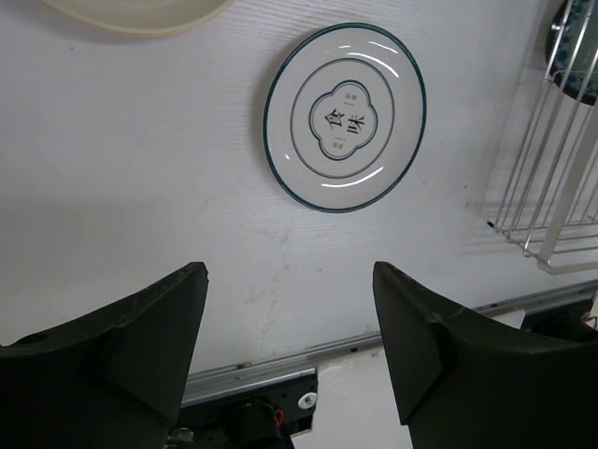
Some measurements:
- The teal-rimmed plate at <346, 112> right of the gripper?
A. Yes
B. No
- A
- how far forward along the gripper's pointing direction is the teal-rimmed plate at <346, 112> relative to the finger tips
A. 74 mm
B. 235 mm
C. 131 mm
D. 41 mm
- B
